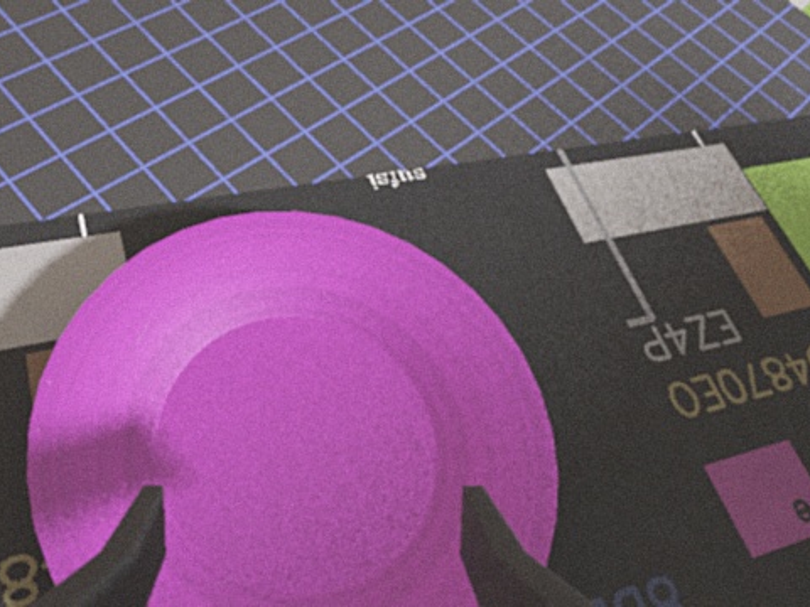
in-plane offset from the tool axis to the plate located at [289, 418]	0.8cm left, 0.1cm up.
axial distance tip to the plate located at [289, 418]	6.6cm.
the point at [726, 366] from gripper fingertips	20.5cm.
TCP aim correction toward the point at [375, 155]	2.7cm right, 8.9cm up.
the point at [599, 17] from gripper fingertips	33.3cm.
